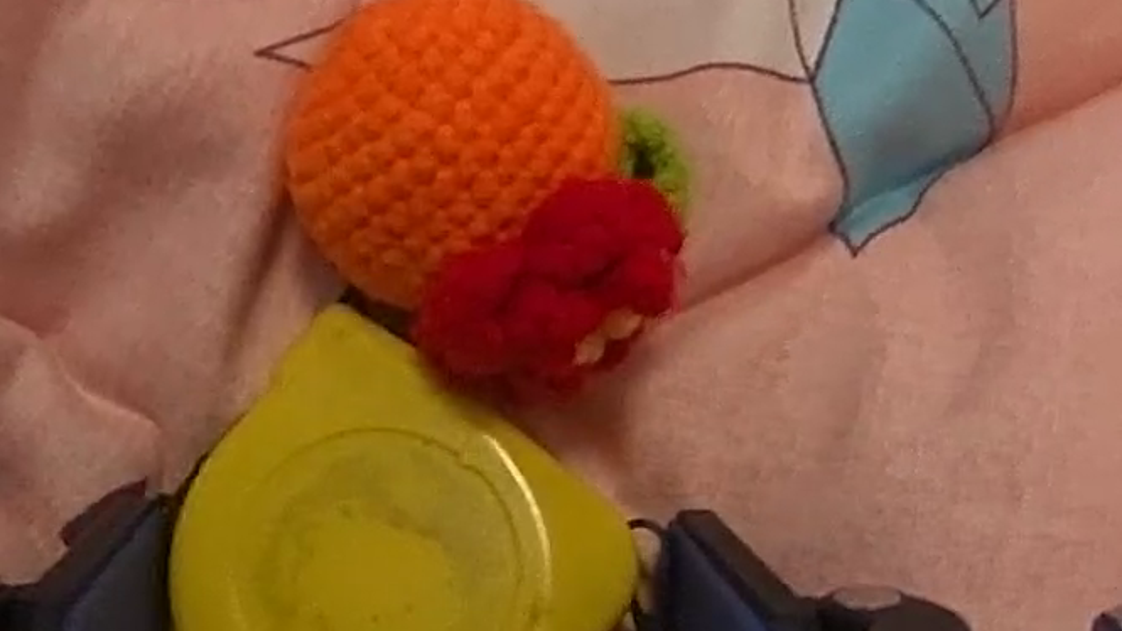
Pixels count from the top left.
Where, right or left, would the flat yellow case at (392, 599) be in a left-right mirrored copy of the picture? right
To put the flat yellow case at (392, 599) dead centre, is aiming the camera a bit more to the left the correct fix? yes
Discarding the one that sits lower in the picture, which of the red knitted tuft or the crocheted orange ball is kept? the crocheted orange ball
Taking image rows numbered from the top, is the row of the crocheted orange ball minus the row of the red knitted tuft negative or positive? negative
